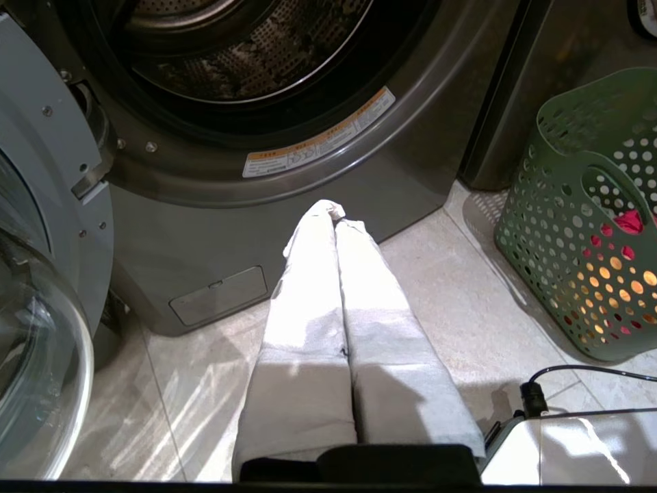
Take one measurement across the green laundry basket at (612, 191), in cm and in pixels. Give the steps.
Physical size ≈ 46.8 cm
Endpoints: (612, 74), (612, 359)
Size in pixels = 359 − 74 = 285 px
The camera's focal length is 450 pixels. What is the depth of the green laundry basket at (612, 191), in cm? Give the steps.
Distance from the camera = focal length × physical size ÷ size in pixels = 450 × 46.8 ÷ 285 = 73.9 cm
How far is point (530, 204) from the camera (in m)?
0.746
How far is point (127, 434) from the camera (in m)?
0.780
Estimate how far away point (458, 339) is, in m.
0.829
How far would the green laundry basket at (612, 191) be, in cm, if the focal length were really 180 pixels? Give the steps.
Distance from the camera = focal length × physical size ÷ size in pixels = 180 × 46.8 ÷ 285 = 29.6 cm
